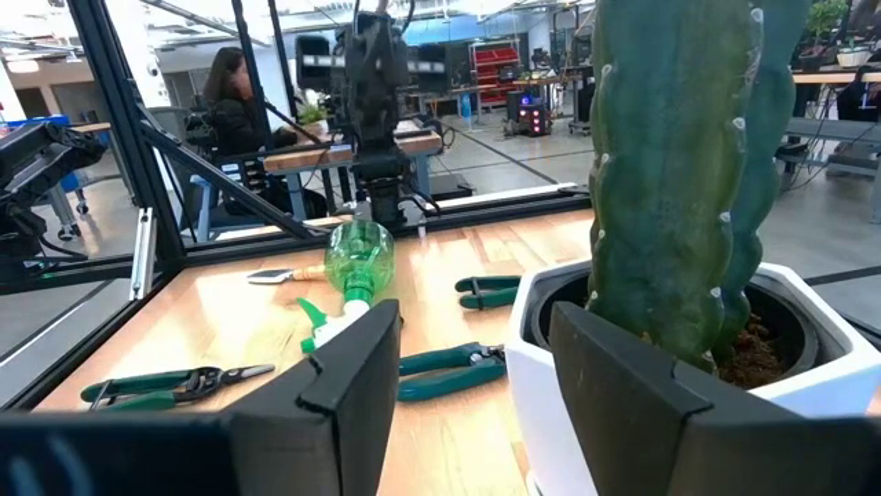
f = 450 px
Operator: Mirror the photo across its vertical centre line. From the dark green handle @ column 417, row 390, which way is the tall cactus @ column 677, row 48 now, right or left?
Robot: left
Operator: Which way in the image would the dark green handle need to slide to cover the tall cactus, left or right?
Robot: right
